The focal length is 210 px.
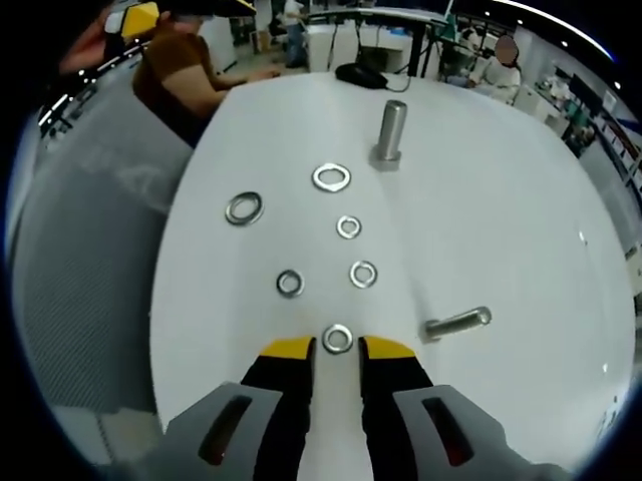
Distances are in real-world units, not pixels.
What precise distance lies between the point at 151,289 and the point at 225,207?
0.427 feet

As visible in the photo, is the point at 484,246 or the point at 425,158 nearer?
the point at 484,246

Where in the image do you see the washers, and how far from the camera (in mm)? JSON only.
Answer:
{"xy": [318, 177], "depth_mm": 186}

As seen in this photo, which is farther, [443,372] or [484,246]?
[484,246]

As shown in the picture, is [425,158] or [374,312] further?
[425,158]

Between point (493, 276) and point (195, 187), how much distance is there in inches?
11.72

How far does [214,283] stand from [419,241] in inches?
6.29

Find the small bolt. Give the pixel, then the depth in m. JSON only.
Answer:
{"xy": [457, 321], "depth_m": 0.085}

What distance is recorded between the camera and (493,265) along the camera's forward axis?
0.468ft

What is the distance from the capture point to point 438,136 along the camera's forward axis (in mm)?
228

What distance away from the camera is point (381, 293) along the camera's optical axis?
137 millimetres

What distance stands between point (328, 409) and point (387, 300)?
8.2cm

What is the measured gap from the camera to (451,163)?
0.201m

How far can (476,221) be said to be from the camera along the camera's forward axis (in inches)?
6.44

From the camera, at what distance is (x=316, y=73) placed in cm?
35.2

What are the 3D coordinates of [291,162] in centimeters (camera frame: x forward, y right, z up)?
(19.8, -3.7, 8.1)

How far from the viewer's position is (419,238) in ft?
0.511

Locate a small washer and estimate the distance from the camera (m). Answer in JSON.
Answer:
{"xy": [339, 338], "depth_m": 0.123}

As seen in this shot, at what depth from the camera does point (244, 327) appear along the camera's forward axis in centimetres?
12.6

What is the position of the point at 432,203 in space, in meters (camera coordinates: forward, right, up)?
(0.172, 0.093, 0.036)

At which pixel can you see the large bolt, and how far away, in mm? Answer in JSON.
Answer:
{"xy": [388, 130], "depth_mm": 159}
